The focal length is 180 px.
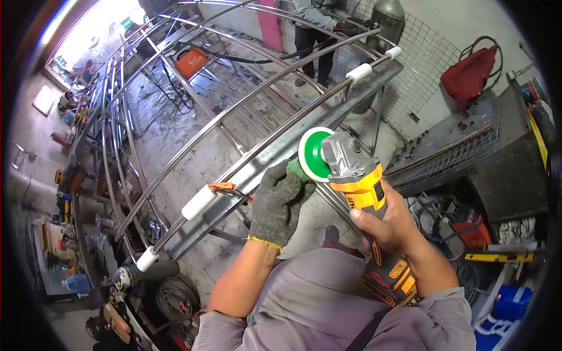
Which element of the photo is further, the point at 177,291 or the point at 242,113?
the point at 242,113

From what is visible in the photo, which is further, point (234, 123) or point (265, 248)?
point (234, 123)

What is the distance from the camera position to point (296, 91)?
6.092 feet

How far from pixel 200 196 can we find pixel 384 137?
6.199ft

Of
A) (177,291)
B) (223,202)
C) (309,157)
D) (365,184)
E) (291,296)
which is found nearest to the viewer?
(365,184)

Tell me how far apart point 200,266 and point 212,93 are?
2.033 metres

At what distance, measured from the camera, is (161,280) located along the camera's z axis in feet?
3.713

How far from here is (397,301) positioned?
240mm

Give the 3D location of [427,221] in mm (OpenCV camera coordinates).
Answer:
(1302, 384, 1240)

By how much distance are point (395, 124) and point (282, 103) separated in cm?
127.7

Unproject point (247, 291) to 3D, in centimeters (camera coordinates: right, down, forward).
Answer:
(-7.4, 22.1, 29.9)

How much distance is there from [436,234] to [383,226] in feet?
5.096

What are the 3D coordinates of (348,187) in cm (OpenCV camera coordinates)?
(8.8, 1.1, 24.2)

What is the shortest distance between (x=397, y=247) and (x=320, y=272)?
0.223 meters

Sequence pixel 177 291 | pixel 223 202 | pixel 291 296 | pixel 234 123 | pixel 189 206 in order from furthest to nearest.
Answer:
pixel 234 123, pixel 177 291, pixel 223 202, pixel 189 206, pixel 291 296

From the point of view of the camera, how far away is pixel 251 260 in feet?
0.999

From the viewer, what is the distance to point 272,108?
1.827 meters

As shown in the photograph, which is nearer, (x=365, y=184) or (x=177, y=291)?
(x=365, y=184)

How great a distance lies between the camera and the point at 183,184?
5.736 feet

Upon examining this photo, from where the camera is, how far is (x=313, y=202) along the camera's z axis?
1.572 metres

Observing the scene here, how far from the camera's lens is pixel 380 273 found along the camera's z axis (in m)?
0.269

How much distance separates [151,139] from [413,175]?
3083 mm

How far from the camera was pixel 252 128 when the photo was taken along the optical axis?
5.841 ft
